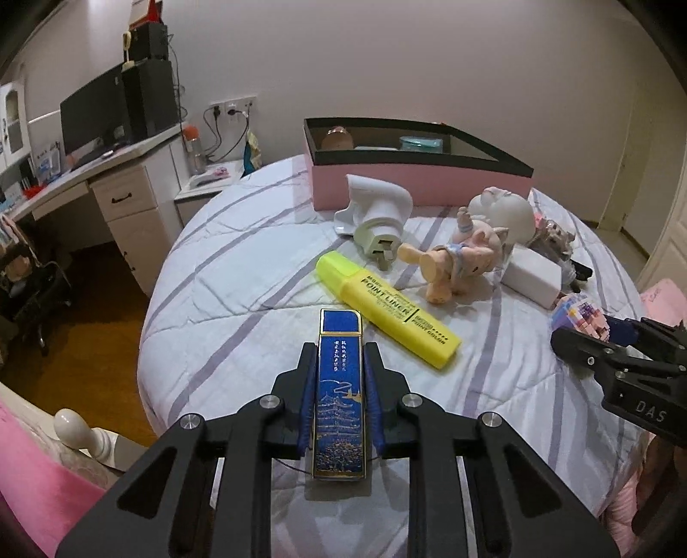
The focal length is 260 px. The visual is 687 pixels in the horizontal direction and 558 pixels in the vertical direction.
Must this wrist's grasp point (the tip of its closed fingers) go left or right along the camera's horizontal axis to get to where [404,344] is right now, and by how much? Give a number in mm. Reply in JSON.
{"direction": "right", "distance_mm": 36}

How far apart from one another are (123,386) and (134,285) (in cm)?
65.1

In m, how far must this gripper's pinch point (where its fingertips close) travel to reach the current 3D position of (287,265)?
0.081

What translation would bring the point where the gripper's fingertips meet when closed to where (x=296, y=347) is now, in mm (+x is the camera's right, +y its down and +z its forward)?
(-21, -1, 6)

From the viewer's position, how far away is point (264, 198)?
0.269 meters

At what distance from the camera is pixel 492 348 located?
0.435ft

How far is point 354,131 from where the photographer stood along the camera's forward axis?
1.317 ft

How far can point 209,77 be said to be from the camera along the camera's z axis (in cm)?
90.1

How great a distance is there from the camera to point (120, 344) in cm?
89.9

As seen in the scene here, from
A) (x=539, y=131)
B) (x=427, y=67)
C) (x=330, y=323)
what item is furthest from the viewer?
(x=539, y=131)

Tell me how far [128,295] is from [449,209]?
1.537 meters

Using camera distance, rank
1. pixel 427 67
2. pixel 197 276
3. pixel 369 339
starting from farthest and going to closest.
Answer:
pixel 427 67 > pixel 197 276 > pixel 369 339

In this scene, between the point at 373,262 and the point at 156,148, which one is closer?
the point at 373,262

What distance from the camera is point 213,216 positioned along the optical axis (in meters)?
0.242

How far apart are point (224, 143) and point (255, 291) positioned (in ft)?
4.414

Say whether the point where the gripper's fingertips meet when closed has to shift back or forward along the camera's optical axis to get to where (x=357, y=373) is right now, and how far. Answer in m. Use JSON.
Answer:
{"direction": "back", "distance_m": 0.027}

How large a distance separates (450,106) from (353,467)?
165.4cm

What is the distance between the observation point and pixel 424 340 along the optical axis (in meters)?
0.129

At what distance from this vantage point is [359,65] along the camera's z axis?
3.229 ft

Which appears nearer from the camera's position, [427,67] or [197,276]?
[197,276]

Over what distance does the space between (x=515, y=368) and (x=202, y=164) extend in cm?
143.3

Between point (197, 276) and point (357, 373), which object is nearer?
point (357, 373)

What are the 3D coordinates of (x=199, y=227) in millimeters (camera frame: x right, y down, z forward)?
(-134, -54, 230)

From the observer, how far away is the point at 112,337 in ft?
3.017

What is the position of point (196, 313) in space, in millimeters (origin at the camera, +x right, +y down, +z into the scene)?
(-89, 20, 151)

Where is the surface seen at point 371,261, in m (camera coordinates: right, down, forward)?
(0.025, -0.016, 0.192)

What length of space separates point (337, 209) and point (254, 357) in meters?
0.172
